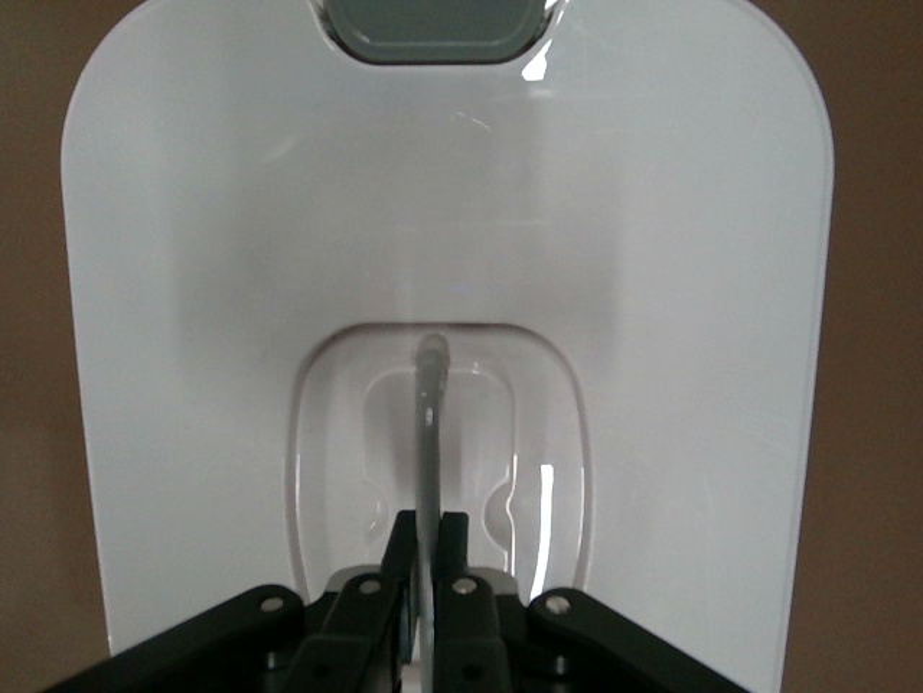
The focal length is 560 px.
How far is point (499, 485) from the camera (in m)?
0.177
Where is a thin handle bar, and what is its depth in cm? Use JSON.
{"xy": [429, 412], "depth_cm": 16.5}
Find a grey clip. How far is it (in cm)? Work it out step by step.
Location: (431, 28)
Edge pixels: (326, 32), (544, 32)
Size in the image = 544 - 326 = 218 px
True size ≈ 6.0 cm
Depth = focal length · true size / size in the image = 560 · 6.0 / 218 = 15.4 cm
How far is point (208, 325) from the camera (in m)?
0.169
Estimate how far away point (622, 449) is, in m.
0.174
